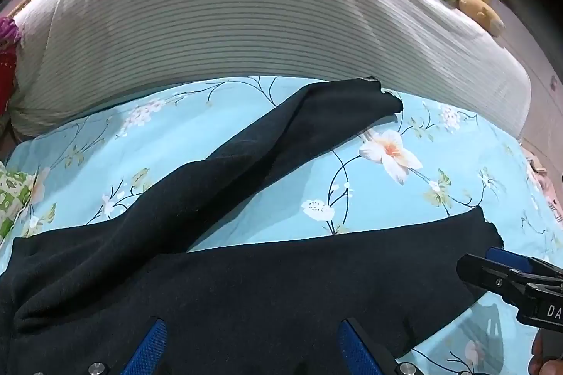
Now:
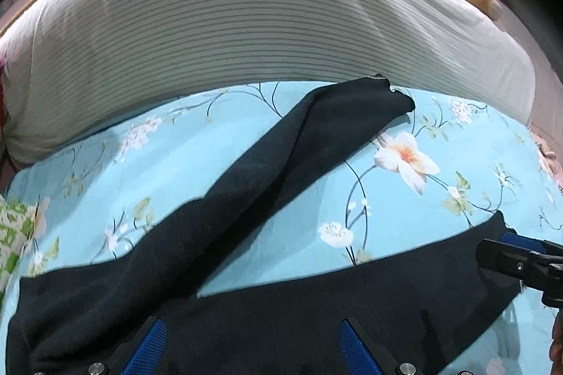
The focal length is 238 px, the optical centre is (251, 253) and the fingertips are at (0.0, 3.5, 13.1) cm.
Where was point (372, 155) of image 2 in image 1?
[358, 147]
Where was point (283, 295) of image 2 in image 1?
[267, 257]
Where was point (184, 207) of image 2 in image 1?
[183, 167]
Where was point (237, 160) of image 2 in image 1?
[233, 137]
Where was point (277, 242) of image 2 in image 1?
[264, 211]
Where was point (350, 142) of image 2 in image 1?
[338, 133]
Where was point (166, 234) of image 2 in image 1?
[164, 189]
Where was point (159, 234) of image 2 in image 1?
[158, 190]
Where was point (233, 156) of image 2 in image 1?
[229, 135]
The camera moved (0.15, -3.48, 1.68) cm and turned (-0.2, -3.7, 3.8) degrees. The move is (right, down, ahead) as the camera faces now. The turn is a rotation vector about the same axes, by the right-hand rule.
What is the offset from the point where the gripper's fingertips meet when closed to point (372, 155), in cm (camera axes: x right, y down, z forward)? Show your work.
Same point in image 1: (358, 147)
Lens distortion: too large to triangulate
Estimated depth: about 24.8 cm
Right of the camera: about 14.9 cm
Down from the camera: about -12.0 cm
Offset = (right, down, depth) - fingertips = (14.9, -12.0, 24.8) - (0.0, 3.5, 13.1) = (14.9, -15.5, 11.7) cm
Between the fingers? no
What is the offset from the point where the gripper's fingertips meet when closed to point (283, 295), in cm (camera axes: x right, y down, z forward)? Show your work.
Same point in image 1: (267, 257)
Lens distortion: small
Corrected for the turn = (267, 257) rotated by (0.2, 3.7, -3.8) degrees = (283, 255)
Disparity in y = 255 - 295 = -40 px
Pixels from centre = 255 - 253 = 2 px
Depth = (focal length * move down - pixels from centre * move ahead) / disparity = (238 * (-3.48) - 2 * 1.68) / (-40) = (-828.24 - 3.36) / (-40) = -831.6 / (-40) = 20.8 cm
Right of the camera = (x - centre x) * depth / focal length = (283 - 251) * 20.8 / 238 = 2.8 cm
Down from the camera = (y - centre y) * depth / focal length = (295 - 253) * 20.8 / 238 = 3.7 cm
Offset = (right, down, depth) - fingertips = (2.8, 3.7, 20.8) - (0.0, 3.5, 13.1) = (2.8, 0.2, 7.7) cm
Between the fingers? no
